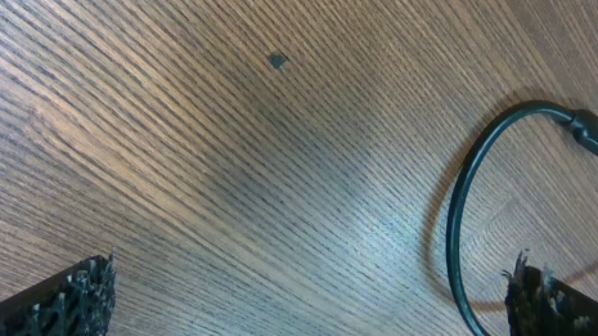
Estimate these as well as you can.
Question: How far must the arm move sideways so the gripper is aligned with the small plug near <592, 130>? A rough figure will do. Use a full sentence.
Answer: Seen from the wrist camera, the small plug near <592, 130> is offset from the fingertips by 5 inches right.

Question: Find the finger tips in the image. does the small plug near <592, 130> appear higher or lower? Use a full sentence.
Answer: The small plug near <592, 130> is higher in the image.

